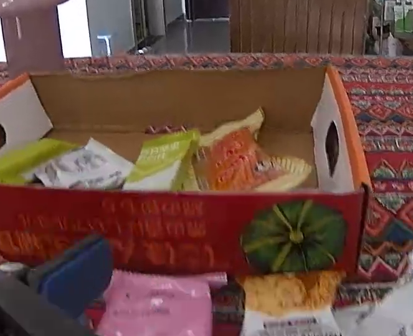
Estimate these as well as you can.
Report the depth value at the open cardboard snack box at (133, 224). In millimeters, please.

The camera is 261 millimeters from the open cardboard snack box at (133, 224).

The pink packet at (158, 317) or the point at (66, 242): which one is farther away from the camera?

The point at (66, 242) is the farther one.

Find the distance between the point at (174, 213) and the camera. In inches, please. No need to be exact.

Looks like 10 inches.

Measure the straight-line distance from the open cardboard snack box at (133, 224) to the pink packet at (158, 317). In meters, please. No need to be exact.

It's about 0.06 meters.

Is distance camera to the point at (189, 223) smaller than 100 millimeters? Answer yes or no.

no

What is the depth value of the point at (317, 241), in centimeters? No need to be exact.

I'd estimate 25 centimeters.

